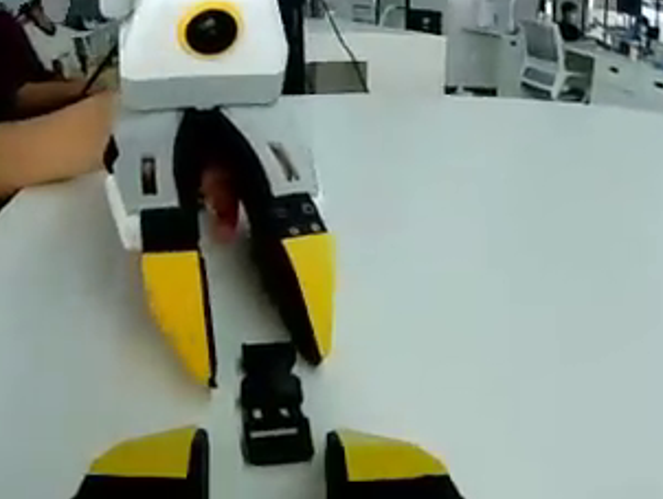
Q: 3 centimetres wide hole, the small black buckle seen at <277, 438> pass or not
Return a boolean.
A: True
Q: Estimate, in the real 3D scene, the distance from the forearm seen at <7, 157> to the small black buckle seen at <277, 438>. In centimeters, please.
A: 32.2 centimetres.
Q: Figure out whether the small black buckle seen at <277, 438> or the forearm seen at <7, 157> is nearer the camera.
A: The small black buckle.
